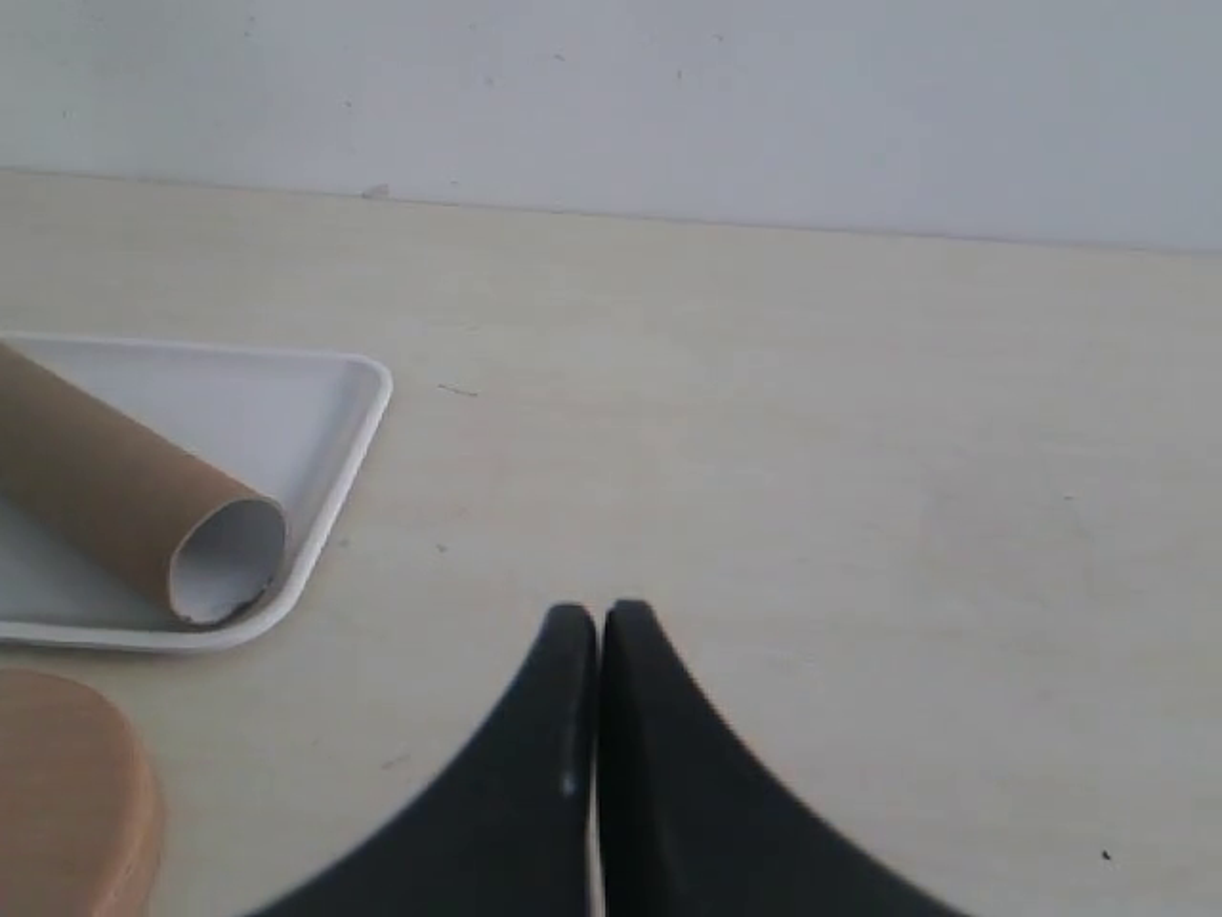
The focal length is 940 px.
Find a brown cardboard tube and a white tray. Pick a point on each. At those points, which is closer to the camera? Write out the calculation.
Brown cardboard tube: at (180, 530), depth ≈ 32.5 cm
White tray: at (281, 419), depth ≈ 45.3 cm
Depths: 32.5 < 45.3
Answer: brown cardboard tube
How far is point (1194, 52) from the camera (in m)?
0.562
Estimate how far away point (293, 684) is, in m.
0.327
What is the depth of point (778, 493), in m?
0.417
